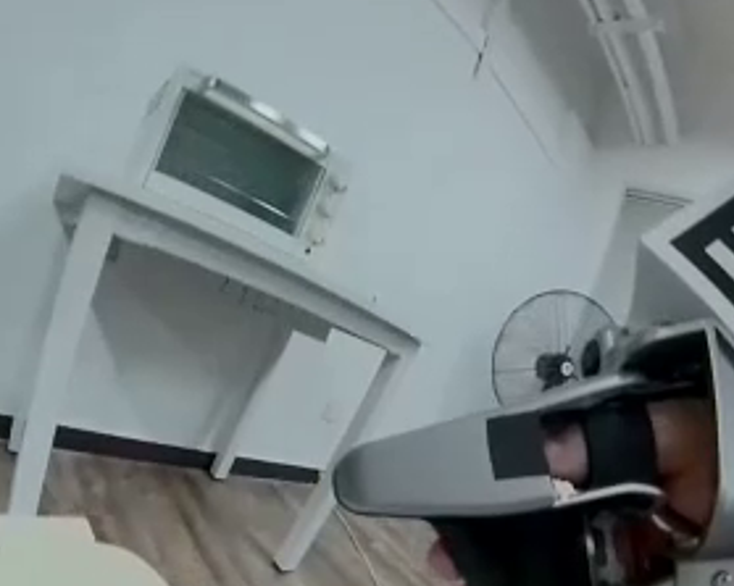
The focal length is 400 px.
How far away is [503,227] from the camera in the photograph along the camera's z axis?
2175 mm

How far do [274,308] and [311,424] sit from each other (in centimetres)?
78.9

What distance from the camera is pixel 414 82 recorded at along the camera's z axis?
1593 millimetres

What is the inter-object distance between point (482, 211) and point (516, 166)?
0.377 m

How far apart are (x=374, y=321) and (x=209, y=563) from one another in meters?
0.707

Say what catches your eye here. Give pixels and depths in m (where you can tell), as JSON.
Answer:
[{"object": "toaster oven", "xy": [240, 161], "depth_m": 0.732}, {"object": "white table", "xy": [227, 277]}]

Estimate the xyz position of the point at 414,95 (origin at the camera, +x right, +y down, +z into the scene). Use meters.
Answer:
(0.209, -0.750, 1.600)

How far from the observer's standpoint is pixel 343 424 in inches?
66.17

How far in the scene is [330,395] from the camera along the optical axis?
159.1 centimetres

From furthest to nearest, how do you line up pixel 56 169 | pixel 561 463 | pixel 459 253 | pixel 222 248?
pixel 459 253 → pixel 56 169 → pixel 222 248 → pixel 561 463

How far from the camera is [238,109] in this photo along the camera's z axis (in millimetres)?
701

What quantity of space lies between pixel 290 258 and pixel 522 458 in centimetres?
59.6

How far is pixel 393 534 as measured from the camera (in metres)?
1.532

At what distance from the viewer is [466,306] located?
210.1 cm

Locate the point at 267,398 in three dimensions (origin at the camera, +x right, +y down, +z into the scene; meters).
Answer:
(-0.347, 0.373, 1.371)

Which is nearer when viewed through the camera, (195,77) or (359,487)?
(359,487)

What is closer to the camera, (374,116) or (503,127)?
(374,116)

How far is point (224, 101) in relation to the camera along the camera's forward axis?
681 mm
